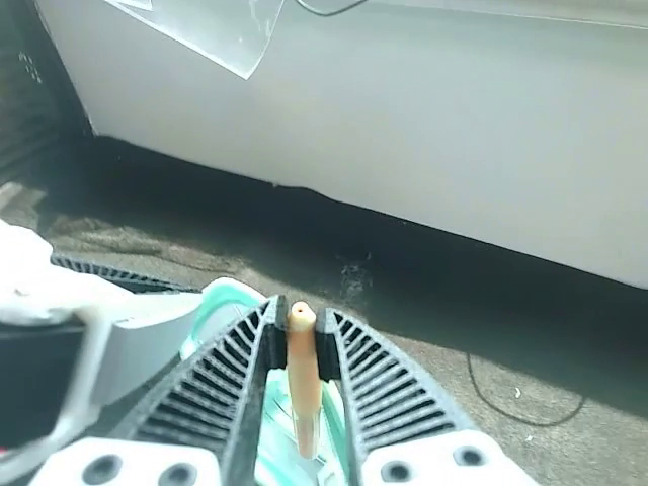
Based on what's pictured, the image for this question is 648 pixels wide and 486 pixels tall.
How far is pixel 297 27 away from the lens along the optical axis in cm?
44.4

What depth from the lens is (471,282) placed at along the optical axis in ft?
1.53

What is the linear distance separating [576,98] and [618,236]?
13.9cm

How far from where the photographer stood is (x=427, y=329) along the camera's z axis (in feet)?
1.41

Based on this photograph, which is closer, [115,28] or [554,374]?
[554,374]

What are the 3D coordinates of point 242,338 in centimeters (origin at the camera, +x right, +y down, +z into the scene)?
(-1.9, 2.6, 11.5)

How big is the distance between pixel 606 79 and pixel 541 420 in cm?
26.5

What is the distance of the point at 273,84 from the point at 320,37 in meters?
0.08

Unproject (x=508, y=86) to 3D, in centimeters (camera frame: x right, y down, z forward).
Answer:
(15.6, -12.3, 38.1)

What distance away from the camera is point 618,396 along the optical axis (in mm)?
371

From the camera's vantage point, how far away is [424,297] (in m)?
0.46

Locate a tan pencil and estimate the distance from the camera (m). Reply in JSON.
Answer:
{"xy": [302, 376], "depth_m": 0.136}

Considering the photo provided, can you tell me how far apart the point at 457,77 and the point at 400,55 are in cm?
5.4

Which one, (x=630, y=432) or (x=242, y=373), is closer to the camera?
(x=242, y=373)

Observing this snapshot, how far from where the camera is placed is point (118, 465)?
72 mm

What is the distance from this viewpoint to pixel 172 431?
0.08 m

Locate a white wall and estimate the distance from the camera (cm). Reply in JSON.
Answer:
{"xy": [425, 122], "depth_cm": 43.8}

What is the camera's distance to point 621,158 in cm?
37.1

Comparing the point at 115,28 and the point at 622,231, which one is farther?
the point at 115,28
